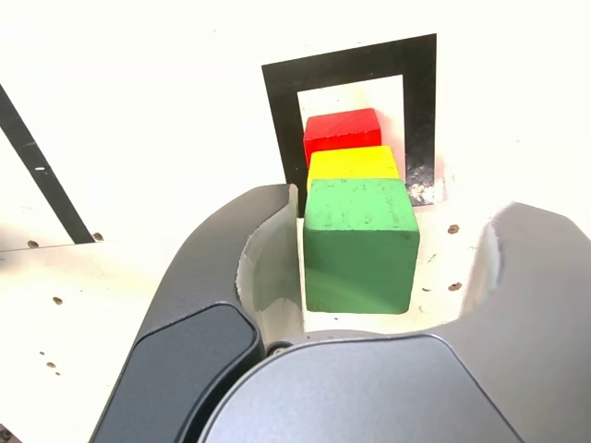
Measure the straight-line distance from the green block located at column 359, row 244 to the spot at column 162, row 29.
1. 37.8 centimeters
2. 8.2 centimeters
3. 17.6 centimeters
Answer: 3. 17.6 centimeters
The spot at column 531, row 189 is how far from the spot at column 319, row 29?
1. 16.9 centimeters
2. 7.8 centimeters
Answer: 1. 16.9 centimeters
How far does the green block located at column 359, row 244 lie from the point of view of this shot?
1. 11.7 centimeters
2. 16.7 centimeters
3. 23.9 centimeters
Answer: 1. 11.7 centimeters
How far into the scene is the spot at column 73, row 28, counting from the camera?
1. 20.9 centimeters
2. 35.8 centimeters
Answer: 1. 20.9 centimeters
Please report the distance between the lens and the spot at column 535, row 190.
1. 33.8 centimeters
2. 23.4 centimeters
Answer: 2. 23.4 centimeters
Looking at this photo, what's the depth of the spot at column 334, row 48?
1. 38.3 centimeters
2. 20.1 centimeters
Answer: 2. 20.1 centimeters
